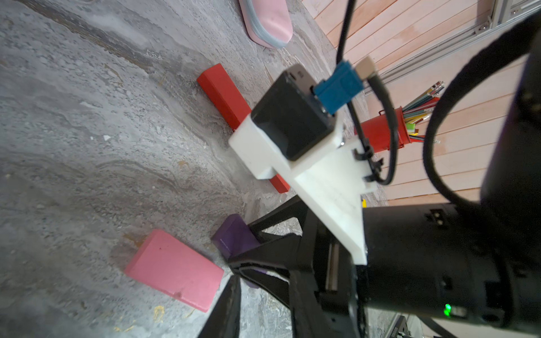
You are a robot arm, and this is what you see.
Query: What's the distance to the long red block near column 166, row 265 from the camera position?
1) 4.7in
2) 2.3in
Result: 1)
